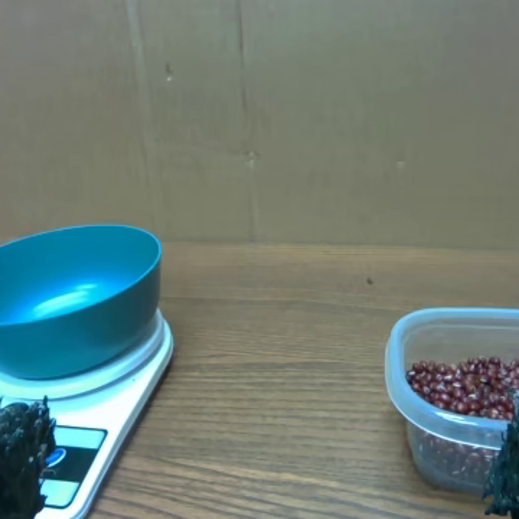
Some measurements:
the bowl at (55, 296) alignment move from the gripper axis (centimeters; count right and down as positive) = -21.4, 14.3
